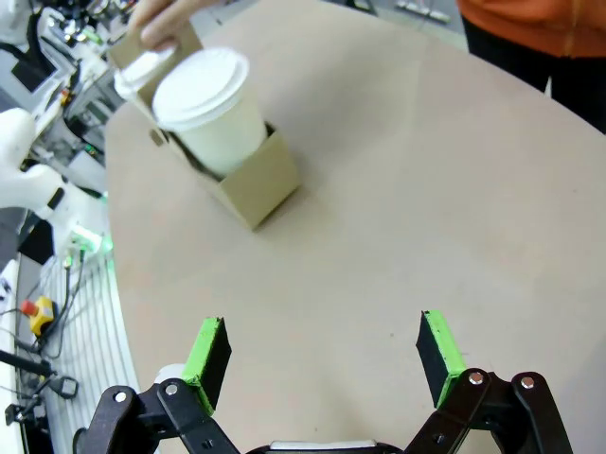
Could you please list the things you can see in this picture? I can see lidded cups in a cardboard carrier, a table, a person's hand, part of someone in orange and black clothing, a black and green gripper, and some equipment and cables in the background.
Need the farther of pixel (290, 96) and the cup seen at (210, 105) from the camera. Pixel (290, 96).
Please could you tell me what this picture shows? A gripper with green-edged fingers faces a table where a person's hand is reaching to a cardboard carrier holding lidded cups.
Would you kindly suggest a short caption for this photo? Lidded cups in a cardboard carrier
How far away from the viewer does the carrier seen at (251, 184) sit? 35.5 cm.
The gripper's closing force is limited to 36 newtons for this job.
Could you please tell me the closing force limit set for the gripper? The gripper's closing force limit is 36 newtons.
